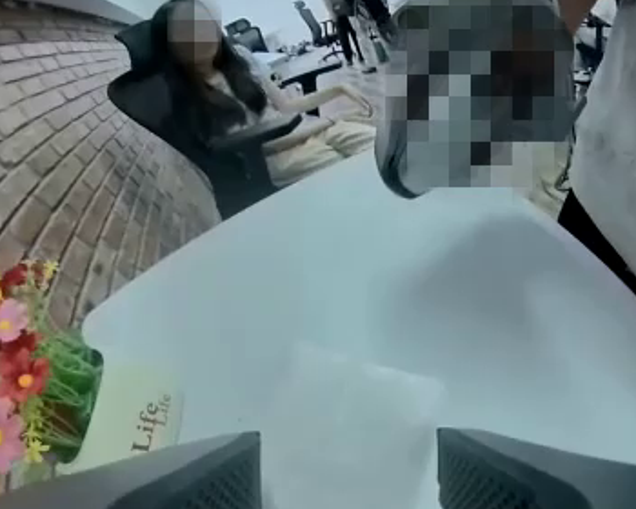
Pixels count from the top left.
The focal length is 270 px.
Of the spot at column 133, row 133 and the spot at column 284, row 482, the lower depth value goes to the spot at column 284, row 482.
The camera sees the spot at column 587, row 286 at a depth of 6.1 inches.
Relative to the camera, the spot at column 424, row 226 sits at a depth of 10.0 inches.
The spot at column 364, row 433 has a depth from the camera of 6.0 inches.
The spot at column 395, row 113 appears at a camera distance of 5.4 inches.
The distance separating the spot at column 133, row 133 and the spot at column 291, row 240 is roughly 45.6 inches.
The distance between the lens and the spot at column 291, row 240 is 12.1 inches.
